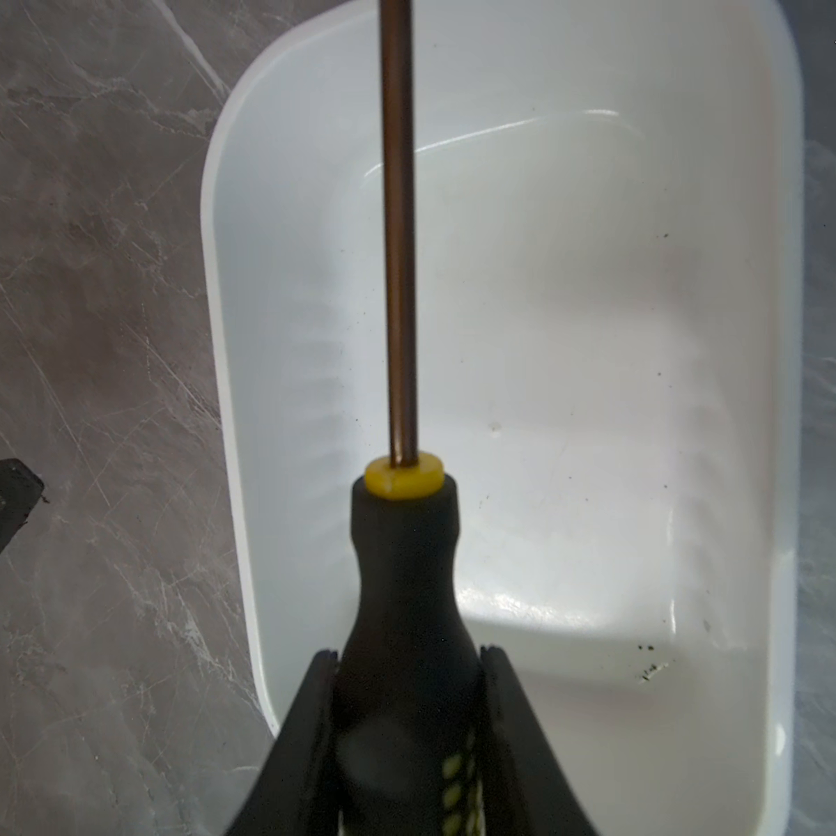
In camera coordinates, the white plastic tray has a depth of 17 centimeters.
